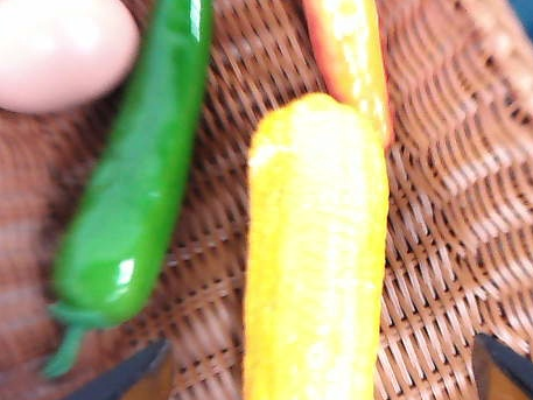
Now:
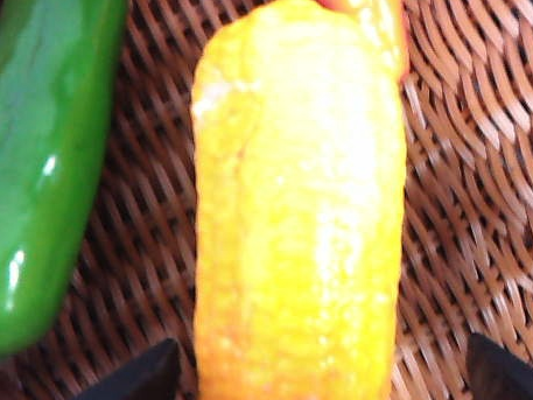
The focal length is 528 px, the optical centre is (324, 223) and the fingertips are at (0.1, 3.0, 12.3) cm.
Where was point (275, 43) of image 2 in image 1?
[305, 124]
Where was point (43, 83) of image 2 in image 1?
[152, 145]
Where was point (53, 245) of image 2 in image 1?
[153, 248]
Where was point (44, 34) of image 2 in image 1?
[153, 114]
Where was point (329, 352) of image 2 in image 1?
[336, 317]
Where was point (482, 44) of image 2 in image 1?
[443, 123]
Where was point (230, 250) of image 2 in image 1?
[271, 251]
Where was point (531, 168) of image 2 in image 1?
[478, 208]
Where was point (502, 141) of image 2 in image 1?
[458, 189]
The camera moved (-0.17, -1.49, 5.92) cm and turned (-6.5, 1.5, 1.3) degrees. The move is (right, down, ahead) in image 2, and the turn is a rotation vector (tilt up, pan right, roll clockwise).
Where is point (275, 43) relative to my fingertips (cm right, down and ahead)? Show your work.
Same point in image 1: (305, 124)
Lens distortion: small
Without the rotation = (305, 124) rotated by (6.5, -1.5, -1.3) degrees = (287, 61)
Shift in y = 61 - 43 = 18 px
Pixels from centre = 61 - 223 = -162 px
Depth = (focal length · move down - pixels from centre · move ahead) / shift = (528 · (-1.49) - (-162) · 5.92) / 18 = (-786.72 - (-959.04)) / 18 = 172.32 / 18 = 9.6 cm
Right of the camera = (x - centre x) · depth / focal length = (275 - 324) · 9.6 / 528 = -0.9 cm
Down from the camera = (y - centre y) · depth / focal length = (43 - 223) · 9.6 / 528 = -3.3 cm
From the fingertips = (right, down, depth) - fingertips = (-0.9, -3.3, 9.6) - (0.1, 3.0, 12.3) = (-1.0, -6.3, -2.7) cm
Would closing now pinch that exact spot? no
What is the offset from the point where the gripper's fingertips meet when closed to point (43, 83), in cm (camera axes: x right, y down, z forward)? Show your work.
Same point in image 1: (152, 145)
Lens distortion: small
Without the rotation = (152, 145) rotated by (6.5, -1.5, -1.3) degrees = (130, 86)
Shift in x = 130 - 43 = 87 px
Pixels from centre = 130 - 324 = -194 px
Depth = (focal length · move right - pixels from centre · move ahead) / shift = (528 · (-0.17) - (-194) · 5.92) / 87 = (-89.76 - (-1148.48)) / 87 = 1058.72 / 87 = 12.2 cm
Right of the camera = (x - centre x) · depth / focal length = (43 - 324) · 12.2 / 528 = -6.5 cm
Down from the camera = (y - centre y) · depth / focal length = (83 - 223) · 12.2 / 528 = -3.2 cm
From the fingertips = (right, down, depth) - fingertips = (-6.5, -3.2, 12.2) - (0.1, 3.0, 12.3) = (-6.6, -6.2, -0.1) cm
Would closing now pinch that exact spot? no
